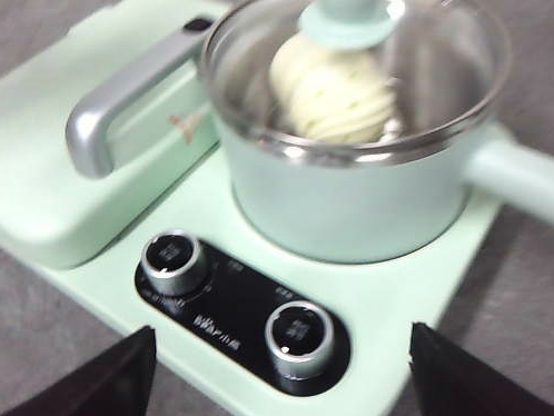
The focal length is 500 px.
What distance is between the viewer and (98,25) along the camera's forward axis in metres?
0.418

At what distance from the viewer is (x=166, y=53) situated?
31.4 cm

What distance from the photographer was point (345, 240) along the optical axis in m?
0.270

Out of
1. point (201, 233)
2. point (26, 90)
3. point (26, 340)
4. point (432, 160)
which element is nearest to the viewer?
point (432, 160)

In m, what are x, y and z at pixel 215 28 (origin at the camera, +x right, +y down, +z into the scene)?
(-0.034, -0.100, 0.284)

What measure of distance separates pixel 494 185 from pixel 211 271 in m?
0.157

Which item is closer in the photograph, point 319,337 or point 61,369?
point 319,337

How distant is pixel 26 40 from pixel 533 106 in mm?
536

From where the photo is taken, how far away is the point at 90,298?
0.285 m

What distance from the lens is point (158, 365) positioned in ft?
1.026

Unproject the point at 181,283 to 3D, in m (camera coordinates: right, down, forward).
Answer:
(-0.052, 0.041, 0.272)

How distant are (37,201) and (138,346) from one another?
216mm

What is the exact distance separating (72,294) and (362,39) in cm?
21.4

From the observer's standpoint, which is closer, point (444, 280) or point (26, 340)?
point (444, 280)

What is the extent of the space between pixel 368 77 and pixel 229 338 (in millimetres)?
159

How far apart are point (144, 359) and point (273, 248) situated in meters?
0.188

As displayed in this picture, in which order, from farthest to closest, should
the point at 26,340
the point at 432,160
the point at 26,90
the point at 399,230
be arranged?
1. the point at 26,90
2. the point at 26,340
3. the point at 399,230
4. the point at 432,160

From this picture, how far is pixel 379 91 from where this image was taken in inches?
10.79

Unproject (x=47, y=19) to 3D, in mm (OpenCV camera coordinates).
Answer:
(-273, -224, 608)

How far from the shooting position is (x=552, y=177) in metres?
0.233

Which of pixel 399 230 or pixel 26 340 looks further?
pixel 26 340

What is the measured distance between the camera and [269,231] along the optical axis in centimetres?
29.2

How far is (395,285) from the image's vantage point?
27.5 cm
